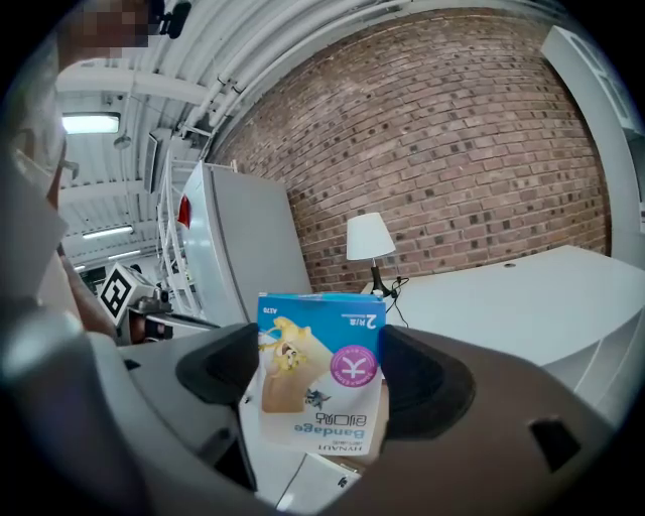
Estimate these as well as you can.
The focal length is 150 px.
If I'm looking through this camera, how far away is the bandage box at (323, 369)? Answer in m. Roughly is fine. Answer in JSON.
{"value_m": 0.06}
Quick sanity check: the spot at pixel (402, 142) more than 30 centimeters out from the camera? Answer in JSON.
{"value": true}
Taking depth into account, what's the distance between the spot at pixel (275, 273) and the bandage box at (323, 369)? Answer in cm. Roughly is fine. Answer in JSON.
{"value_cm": 77}
